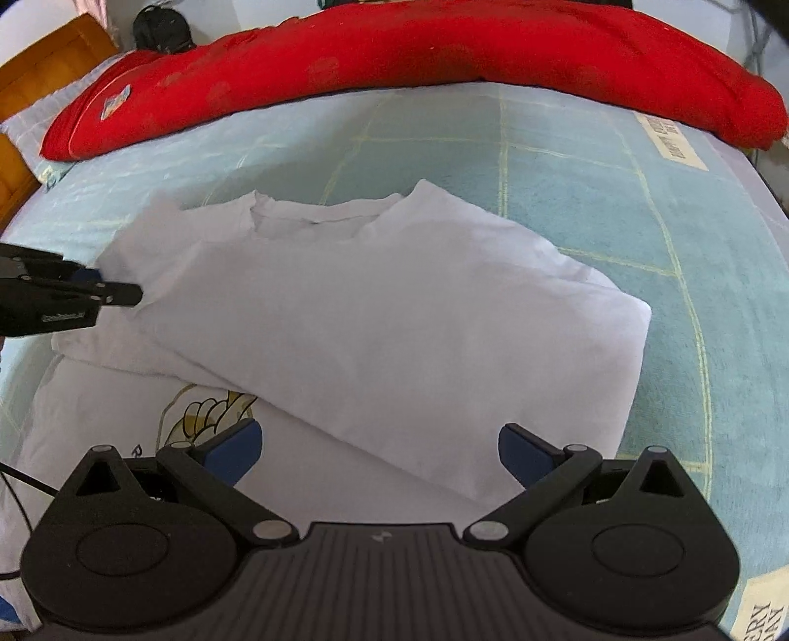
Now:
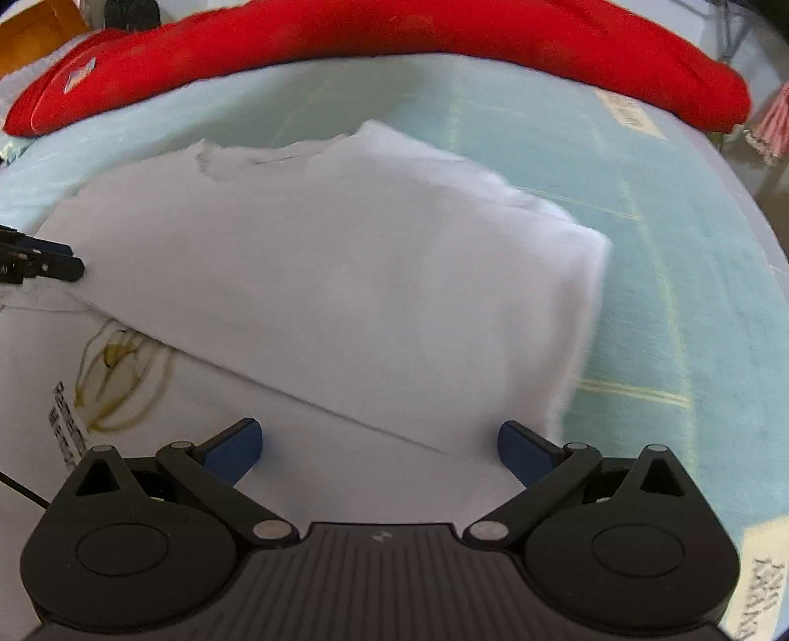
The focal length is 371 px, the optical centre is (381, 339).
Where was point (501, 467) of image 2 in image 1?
hidden
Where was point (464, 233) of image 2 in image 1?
[516, 313]
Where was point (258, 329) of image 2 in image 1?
[331, 411]
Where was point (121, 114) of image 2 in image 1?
[161, 146]
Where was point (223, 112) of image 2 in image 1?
[269, 154]
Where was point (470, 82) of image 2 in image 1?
[514, 118]
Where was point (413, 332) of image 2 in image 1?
[470, 417]
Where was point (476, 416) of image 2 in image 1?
hidden
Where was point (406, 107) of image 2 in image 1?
[453, 154]
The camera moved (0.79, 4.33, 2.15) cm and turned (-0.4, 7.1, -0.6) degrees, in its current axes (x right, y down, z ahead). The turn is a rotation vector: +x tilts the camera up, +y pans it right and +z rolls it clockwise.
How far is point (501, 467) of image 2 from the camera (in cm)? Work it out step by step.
Match in image 1: hidden, so can't triangulate
Estimated depth ≈ 13.9 cm
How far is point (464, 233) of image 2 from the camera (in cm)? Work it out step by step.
Match in image 1: (516, 313)
Lens distortion: small
Without the rotation = (516, 313) rotated by (0.4, -7.1, 0.6) degrees = (466, 313)
Shift in y = 313 − 233 = 80 px
Pixels from centre = 313 − 339 = -26 px
Depth = (focal length × move down − pixels from centre × move ahead) / shift = (371 × 4.33 − (-26) × 2.15) / 80 = (1606.43 − (-55.9)) / 80 = 1662.33 / 80 = 20.8 cm
